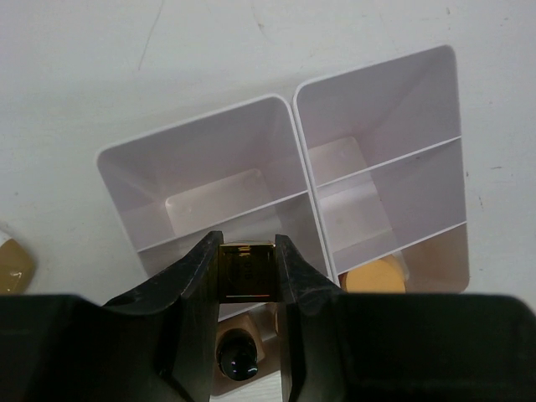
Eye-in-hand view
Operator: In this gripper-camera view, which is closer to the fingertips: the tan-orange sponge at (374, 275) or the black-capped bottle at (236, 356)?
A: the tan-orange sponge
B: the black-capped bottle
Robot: B
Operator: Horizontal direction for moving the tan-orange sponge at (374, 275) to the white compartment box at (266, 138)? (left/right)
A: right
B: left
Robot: B
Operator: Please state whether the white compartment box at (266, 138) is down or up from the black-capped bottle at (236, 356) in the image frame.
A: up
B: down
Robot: A
